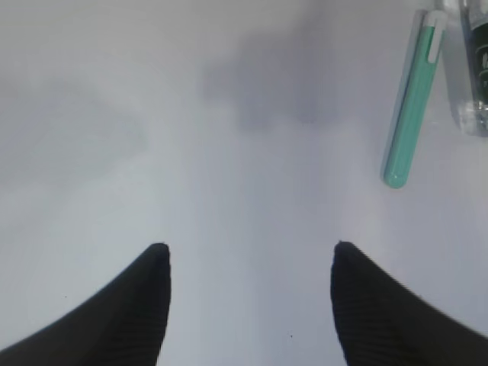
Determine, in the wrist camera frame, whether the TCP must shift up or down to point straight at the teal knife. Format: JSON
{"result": "up"}
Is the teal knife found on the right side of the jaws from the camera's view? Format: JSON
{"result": true}
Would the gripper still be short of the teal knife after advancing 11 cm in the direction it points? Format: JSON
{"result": true}
